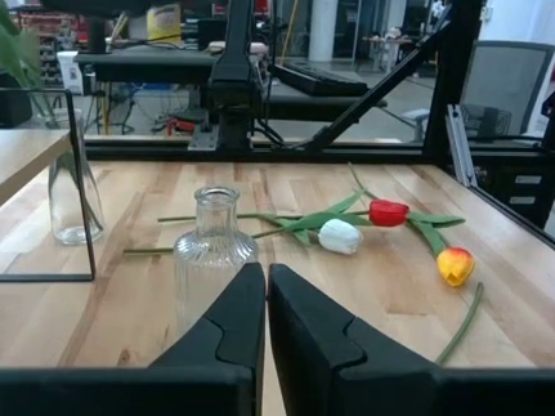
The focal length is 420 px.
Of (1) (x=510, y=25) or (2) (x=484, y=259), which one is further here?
(1) (x=510, y=25)

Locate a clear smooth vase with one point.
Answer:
(75,198)

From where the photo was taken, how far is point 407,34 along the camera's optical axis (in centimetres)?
343.4

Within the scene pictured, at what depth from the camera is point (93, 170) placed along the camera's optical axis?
0.62 metres

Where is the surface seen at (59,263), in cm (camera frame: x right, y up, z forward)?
(-21.5, -5.5, 38.9)

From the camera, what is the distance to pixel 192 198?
0.55 meters

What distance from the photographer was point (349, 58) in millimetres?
3482

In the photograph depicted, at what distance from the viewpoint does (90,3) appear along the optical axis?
37.4 cm

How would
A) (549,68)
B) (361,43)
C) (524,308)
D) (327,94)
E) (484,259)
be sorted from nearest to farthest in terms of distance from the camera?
(524,308) < (484,259) < (327,94) < (549,68) < (361,43)

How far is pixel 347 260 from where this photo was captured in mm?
435

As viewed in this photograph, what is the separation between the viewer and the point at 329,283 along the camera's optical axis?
1.304 ft

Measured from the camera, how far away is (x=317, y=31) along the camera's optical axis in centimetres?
336.8

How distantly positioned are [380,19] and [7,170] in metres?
3.61

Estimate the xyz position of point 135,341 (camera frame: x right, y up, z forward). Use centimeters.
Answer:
(-10.9, -10.3, 30.9)

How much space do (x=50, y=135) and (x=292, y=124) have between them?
0.68m

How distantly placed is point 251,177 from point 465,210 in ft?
0.95

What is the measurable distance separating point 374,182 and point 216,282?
0.43 metres

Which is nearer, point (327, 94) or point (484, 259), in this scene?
point (484, 259)
